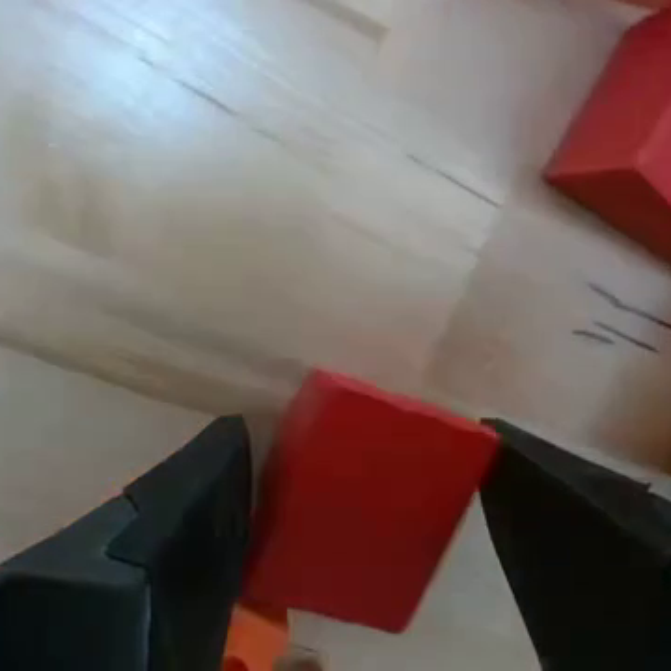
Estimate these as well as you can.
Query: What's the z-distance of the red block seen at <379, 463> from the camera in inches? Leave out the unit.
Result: 3.5
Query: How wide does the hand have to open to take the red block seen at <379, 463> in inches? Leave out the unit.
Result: 1.2
